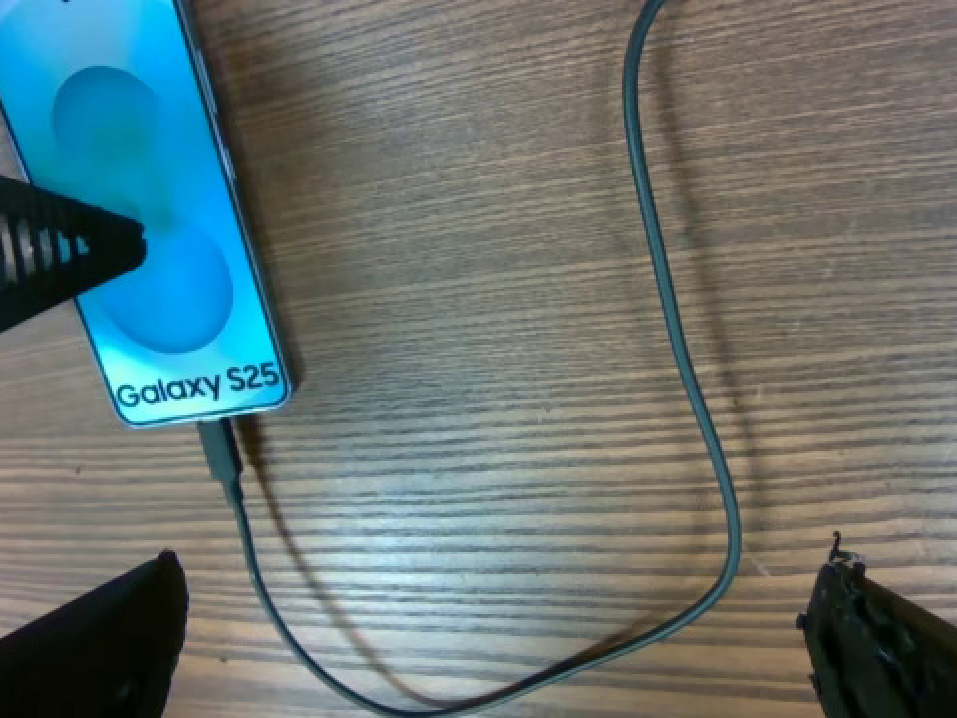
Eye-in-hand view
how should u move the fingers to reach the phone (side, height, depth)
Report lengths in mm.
left: 128, up: 72, forward: 148

